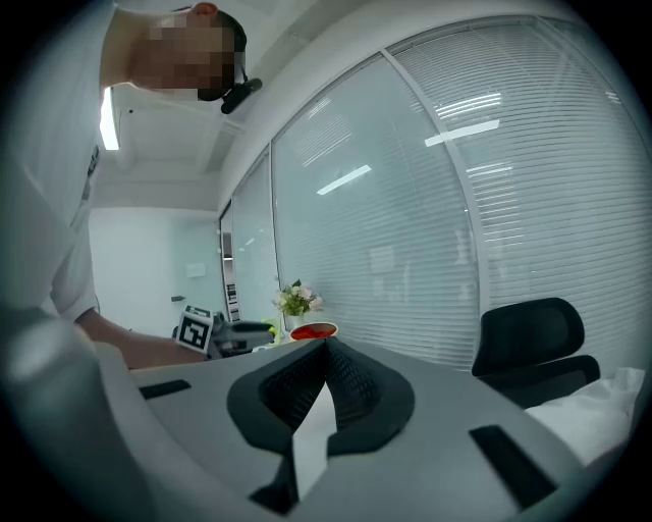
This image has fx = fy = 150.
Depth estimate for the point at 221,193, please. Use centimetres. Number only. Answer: 225.2
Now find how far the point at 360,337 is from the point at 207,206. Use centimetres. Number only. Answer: 316.6
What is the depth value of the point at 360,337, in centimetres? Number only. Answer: 65.7
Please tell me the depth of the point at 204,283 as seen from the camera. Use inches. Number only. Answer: 85.6
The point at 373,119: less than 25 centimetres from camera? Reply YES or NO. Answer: NO
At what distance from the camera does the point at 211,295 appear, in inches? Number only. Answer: 88.0
